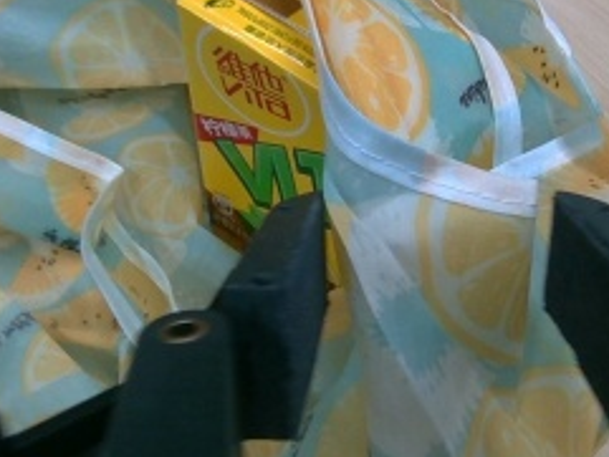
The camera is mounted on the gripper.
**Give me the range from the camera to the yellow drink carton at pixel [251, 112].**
14.8 centimeters

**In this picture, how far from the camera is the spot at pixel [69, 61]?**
21.0 centimeters

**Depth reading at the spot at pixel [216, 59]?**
14.0 centimeters

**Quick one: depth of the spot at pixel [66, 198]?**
19.7 centimeters

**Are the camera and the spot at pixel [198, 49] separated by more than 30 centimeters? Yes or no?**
no

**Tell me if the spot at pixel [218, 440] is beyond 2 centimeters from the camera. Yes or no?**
yes

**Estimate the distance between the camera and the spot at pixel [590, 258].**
7.6 centimeters

